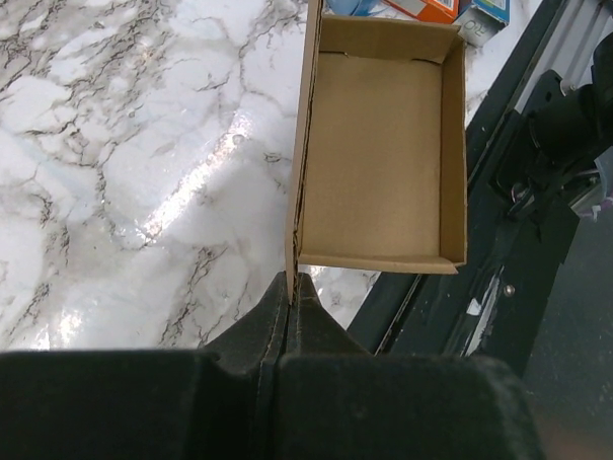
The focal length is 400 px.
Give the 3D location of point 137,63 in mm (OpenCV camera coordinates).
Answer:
(-120, -119, 282)

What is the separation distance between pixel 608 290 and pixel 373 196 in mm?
349

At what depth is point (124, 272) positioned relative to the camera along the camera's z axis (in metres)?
0.246

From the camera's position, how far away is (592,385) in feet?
1.212

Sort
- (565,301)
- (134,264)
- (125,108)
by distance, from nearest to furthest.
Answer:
(134,264) < (125,108) < (565,301)

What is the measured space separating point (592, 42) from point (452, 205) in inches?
19.59

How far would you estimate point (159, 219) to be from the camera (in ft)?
0.859

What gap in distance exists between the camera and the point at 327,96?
0.231 meters

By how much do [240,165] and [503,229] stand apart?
256 millimetres

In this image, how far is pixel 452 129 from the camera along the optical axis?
8.62 inches

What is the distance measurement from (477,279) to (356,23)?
24.3 centimetres

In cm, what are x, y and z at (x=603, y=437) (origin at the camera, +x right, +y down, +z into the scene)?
(27.4, 19.1, 35.8)

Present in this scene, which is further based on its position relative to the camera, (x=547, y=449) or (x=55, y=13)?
(x=547, y=449)

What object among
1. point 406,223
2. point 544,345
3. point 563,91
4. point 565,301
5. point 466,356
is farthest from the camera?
point 563,91

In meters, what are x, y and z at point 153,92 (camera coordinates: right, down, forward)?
(-0.108, -0.097, 0.281)

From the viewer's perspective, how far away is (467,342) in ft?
1.079

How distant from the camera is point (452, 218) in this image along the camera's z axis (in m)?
0.210

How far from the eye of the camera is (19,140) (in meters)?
0.242

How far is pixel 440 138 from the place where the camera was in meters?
0.227

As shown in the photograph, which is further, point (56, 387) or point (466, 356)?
point (466, 356)

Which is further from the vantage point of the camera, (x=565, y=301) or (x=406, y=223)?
(x=565, y=301)

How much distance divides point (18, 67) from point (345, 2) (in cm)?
25.8

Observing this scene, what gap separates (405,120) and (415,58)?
0.038m
